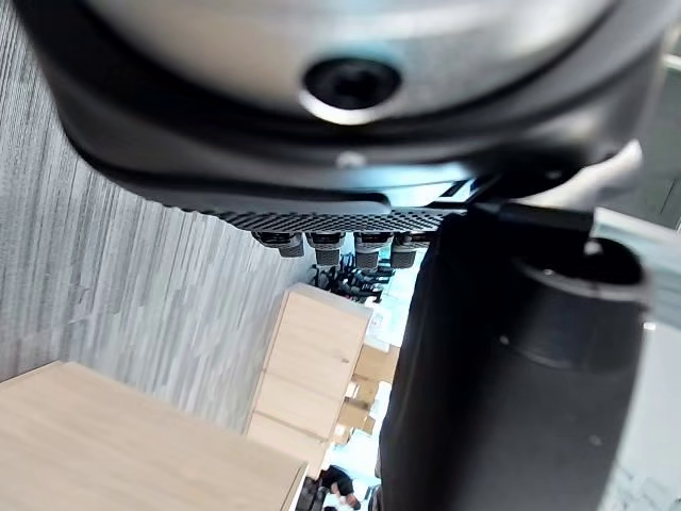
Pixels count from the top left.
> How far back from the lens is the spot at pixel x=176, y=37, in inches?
1.7 in, roughly.
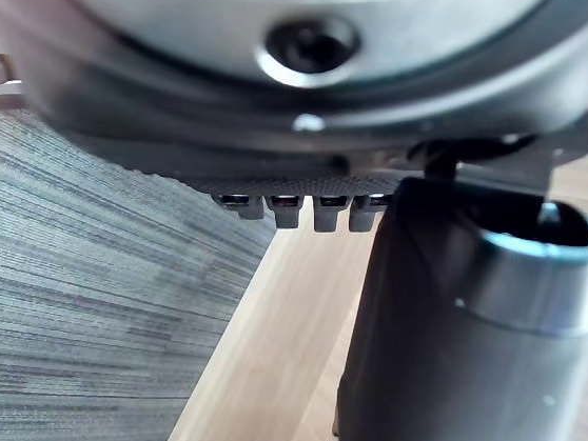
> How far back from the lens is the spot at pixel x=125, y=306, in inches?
23.0 in, roughly.
